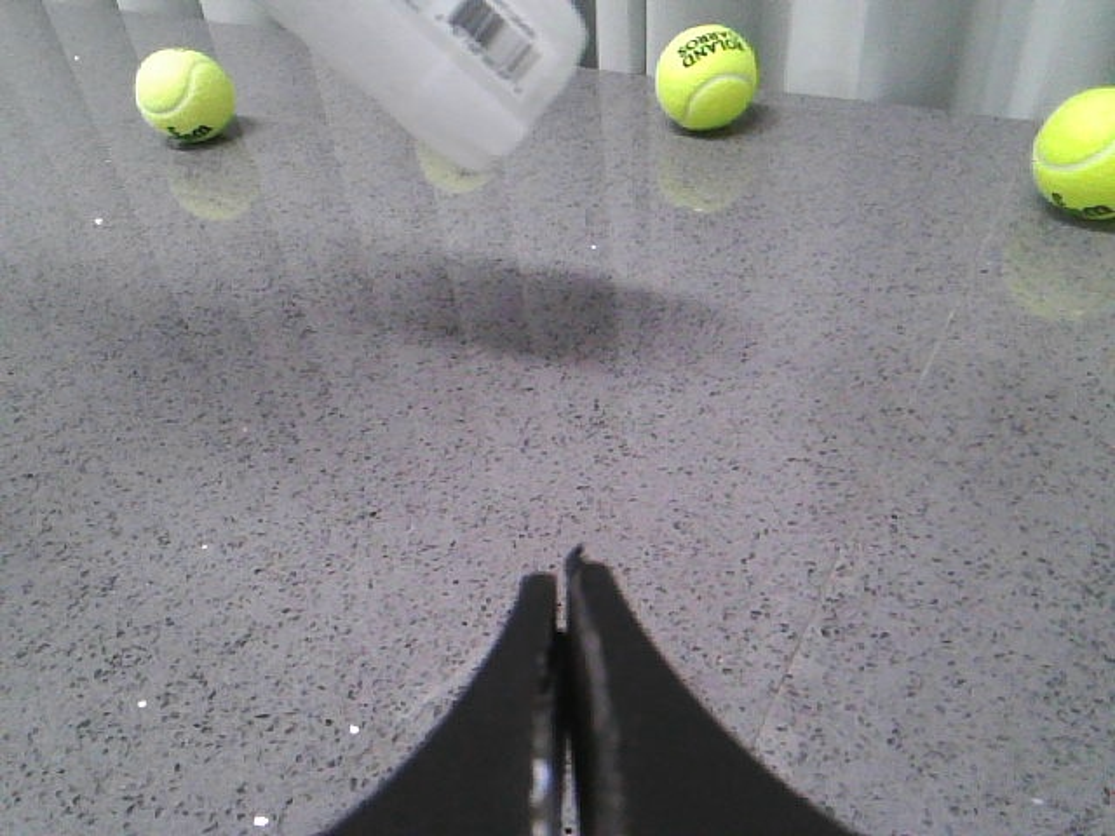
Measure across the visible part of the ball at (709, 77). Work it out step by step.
Real span ≈ 6.6 cm
Edge pixels: (655, 77), (756, 77)
Span in pixels = 756 - 655 = 101 px
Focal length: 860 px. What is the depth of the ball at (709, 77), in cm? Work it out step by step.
Distance from the camera = focal length * real span / span in pixels = 860 * 6.6 / 101 = 56.2 cm
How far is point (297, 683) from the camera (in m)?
0.281
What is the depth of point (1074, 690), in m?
0.258
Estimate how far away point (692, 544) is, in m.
0.313
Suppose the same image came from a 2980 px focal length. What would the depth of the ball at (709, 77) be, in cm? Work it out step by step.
Distance from the camera = focal length * real span / span in pixels = 2980 * 6.6 / 101 = 194.7 cm
